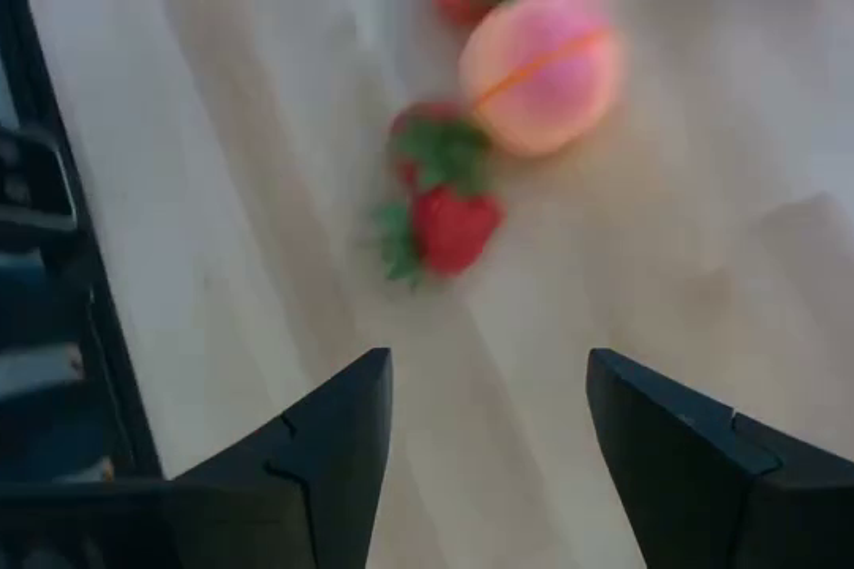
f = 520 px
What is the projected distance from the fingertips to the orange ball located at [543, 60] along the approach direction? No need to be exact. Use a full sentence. Counting only the direction the gripper points, the orange ball located at [543, 60] is ahead of the jaw tips by 3 inches.
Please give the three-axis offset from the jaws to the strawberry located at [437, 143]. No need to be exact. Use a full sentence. Your fingertips get to the strawberry located at [437, 143] if you move the hand 1 inch to the left, 2 inches up and 3 inches forward.
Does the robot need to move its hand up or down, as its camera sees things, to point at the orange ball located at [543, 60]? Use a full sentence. As shown by the wrist cam, the gripper reaches the orange ball located at [543, 60] in aim by moving up.
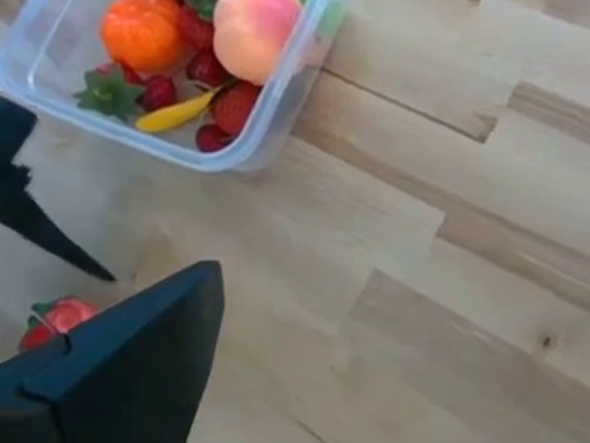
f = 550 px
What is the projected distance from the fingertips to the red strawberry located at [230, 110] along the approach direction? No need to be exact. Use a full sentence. Counting only the direction the gripper points, the red strawberry located at [230, 110] is ahead of the jaw tips by 8 inches.
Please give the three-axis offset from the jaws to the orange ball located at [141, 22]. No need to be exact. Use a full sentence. Your fingertips get to the orange ball located at [141, 22] if you move the hand 6 inches to the left, 1 inch up and 9 inches forward.
